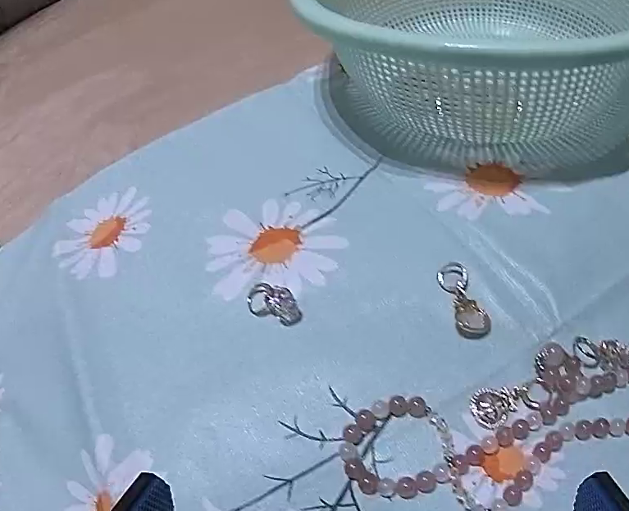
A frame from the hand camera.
(1) Depth reading at the point at x=179, y=85?
A: 0.651 metres B: 0.351 metres
Solution: B
(2) how far is the point at x=261, y=271 from the point at x=160, y=131 in real life
A: 0.234 metres B: 0.094 metres C: 0.369 metres D: 0.148 metres
Solution: D
(3) Relative to the camera, is the point at x=19, y=143 farther off than the point at x=261, y=271?
A: Yes B: No
Solution: A
(4) Need depth of the point at x=539, y=161 from the camera.
A: 0.230 metres B: 0.090 metres C: 0.144 metres D: 0.368 metres
Solution: A
(5) I need to know which of the point at x=122, y=377 and the point at x=160, y=131 is farther from the camera.
A: the point at x=122, y=377 B: the point at x=160, y=131
Solution: B
